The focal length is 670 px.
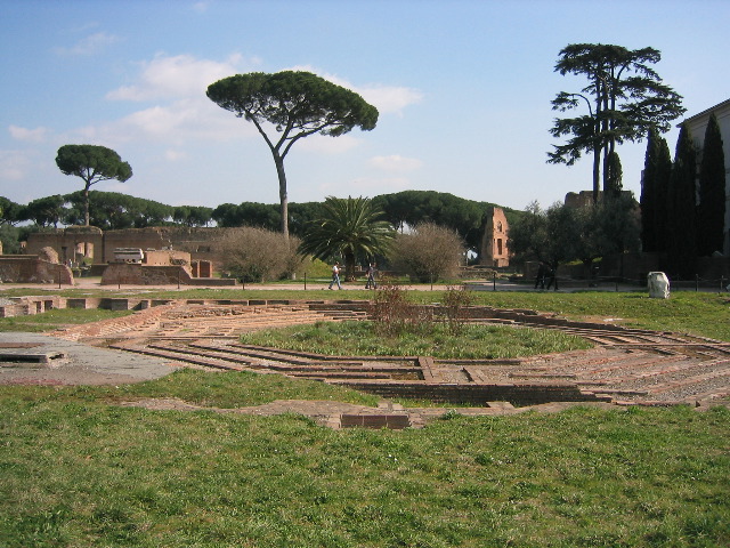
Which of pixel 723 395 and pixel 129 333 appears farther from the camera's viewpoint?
pixel 129 333

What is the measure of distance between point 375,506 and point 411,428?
2.05 meters

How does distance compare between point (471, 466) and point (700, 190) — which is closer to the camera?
point (471, 466)

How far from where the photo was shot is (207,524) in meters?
3.76

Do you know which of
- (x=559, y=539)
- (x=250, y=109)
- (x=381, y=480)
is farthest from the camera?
(x=250, y=109)

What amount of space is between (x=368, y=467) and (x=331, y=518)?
923 mm

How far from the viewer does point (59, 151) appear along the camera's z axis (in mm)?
53969

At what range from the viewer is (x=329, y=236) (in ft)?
104

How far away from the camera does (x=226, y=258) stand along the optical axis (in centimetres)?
3288

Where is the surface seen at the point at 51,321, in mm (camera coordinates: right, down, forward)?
(-7235, 1094, 15477)

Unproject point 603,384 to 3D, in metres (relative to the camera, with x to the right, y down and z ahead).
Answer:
(3.09, 1.42, 8.65)

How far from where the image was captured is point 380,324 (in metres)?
13.2

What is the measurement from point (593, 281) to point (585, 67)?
13.2 meters

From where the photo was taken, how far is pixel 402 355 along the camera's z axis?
11031 mm

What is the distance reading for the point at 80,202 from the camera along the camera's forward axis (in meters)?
63.6

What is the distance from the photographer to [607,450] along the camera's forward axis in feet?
17.3

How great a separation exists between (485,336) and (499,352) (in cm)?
183

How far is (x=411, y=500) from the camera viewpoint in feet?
13.7

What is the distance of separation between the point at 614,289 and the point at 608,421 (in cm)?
2132

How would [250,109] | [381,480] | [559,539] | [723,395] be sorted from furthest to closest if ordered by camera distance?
[250,109] → [723,395] → [381,480] → [559,539]

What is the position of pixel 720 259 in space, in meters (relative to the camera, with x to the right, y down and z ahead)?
(15.22, -0.61, 28.69)

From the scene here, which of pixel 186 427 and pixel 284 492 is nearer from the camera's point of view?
pixel 284 492

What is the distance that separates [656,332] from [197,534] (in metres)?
12.6
